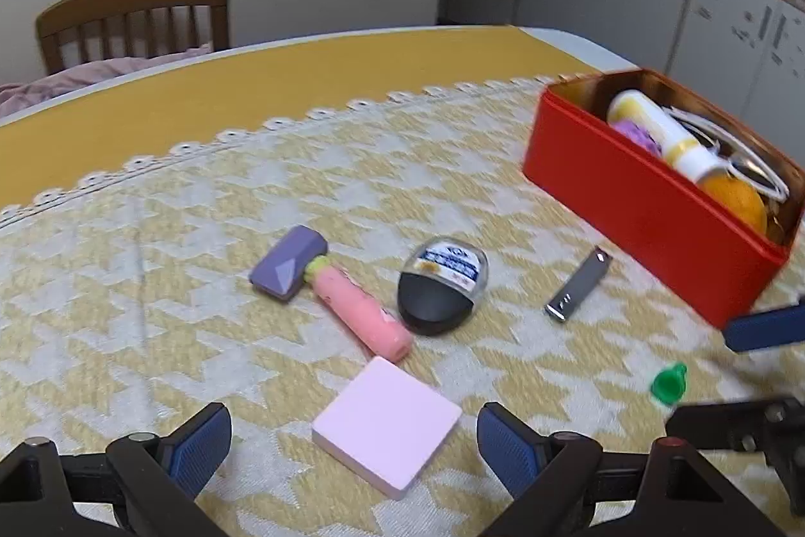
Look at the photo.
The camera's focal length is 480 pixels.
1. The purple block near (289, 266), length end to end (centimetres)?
Looks like 3.9 cm.
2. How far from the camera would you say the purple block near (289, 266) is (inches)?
About 8.6 in.
